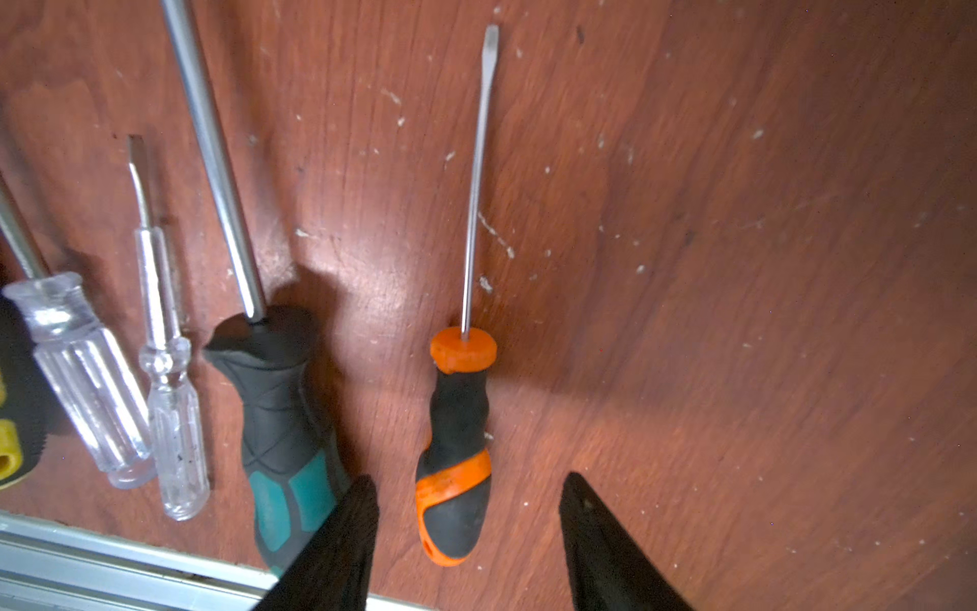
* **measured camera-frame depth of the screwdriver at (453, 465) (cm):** 10.6
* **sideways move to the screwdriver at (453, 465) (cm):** 0.7 to the left
